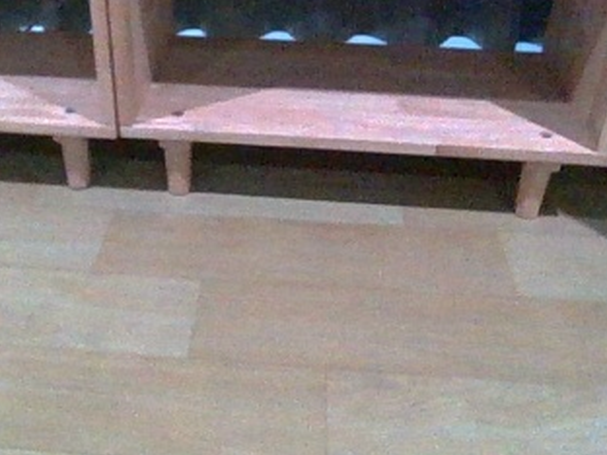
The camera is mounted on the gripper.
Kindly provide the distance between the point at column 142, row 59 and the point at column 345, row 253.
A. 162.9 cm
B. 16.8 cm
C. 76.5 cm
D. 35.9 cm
D.
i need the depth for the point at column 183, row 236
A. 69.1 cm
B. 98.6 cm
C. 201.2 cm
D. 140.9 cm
B.
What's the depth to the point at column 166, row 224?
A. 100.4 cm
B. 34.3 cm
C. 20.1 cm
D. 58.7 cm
A.
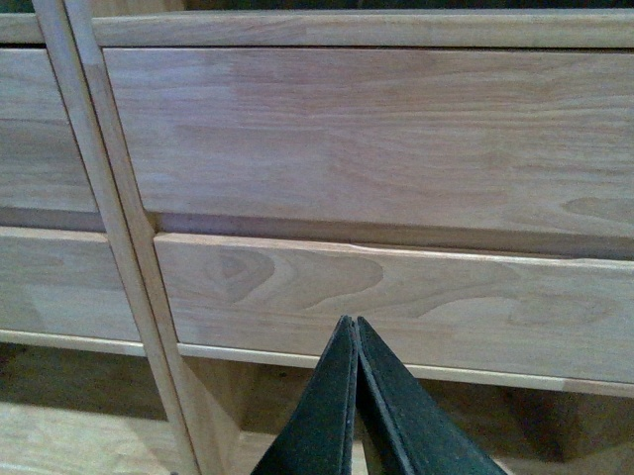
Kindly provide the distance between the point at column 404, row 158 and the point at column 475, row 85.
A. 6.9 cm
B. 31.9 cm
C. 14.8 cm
A.
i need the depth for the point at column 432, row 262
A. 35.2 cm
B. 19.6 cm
A.
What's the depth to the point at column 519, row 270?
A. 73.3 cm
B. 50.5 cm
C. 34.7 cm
C.
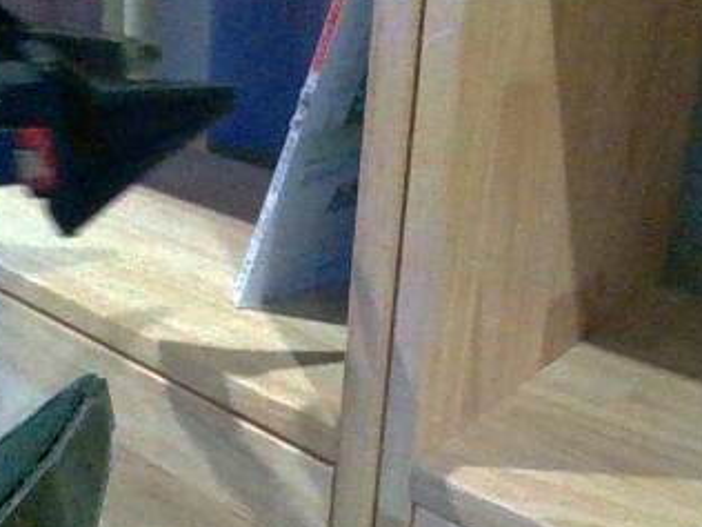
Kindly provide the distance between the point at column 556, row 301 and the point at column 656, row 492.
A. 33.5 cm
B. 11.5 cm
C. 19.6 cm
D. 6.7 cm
B.
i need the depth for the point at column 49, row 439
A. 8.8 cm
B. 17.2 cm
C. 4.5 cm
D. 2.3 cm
A.
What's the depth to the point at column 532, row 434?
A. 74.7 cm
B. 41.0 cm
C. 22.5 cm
B.
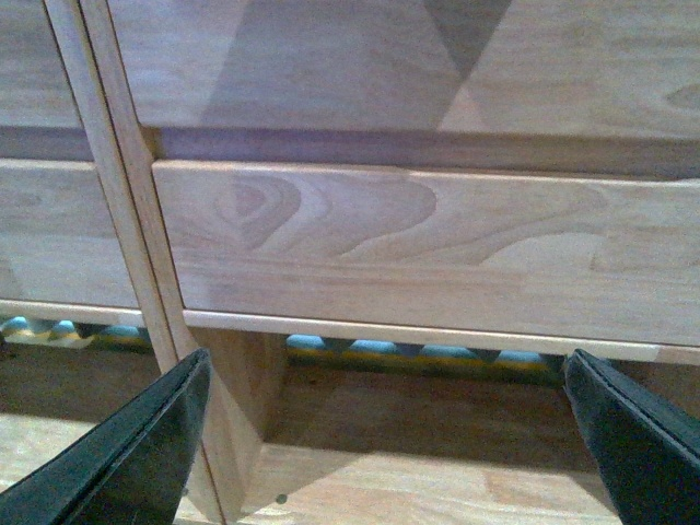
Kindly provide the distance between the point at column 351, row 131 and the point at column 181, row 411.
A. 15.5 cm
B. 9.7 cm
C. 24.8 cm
C.
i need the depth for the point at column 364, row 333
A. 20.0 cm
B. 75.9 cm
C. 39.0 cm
C.
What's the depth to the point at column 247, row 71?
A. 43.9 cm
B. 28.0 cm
B.
